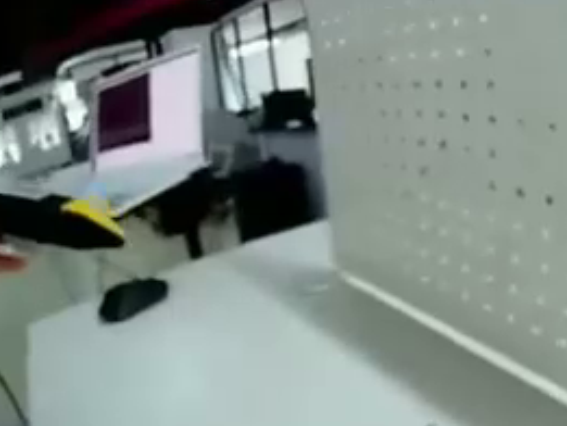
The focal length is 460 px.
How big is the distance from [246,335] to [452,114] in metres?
0.292

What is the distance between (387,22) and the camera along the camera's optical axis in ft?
1.256

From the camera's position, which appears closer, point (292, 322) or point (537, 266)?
point (537, 266)

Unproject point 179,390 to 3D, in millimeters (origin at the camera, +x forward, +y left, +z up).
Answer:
(384, 96, -154)

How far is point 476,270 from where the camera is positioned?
1.167ft

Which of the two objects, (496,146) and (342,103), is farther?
(342,103)

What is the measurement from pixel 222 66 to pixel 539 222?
5.661 m

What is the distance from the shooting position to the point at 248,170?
2.969 metres

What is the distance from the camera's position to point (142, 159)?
955mm

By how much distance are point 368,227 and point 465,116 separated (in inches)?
7.20

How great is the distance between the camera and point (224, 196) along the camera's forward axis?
3488mm

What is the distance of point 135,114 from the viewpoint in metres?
0.963

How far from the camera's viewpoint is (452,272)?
38.3 cm

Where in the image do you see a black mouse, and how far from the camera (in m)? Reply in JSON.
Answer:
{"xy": [131, 301], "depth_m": 0.552}

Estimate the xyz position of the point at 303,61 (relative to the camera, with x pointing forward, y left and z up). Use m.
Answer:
(5.008, -0.186, 1.719)

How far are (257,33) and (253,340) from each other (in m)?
5.416

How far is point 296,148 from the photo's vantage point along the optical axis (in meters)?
2.801

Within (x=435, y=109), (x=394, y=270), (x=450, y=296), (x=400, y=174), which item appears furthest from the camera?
(x=394, y=270)
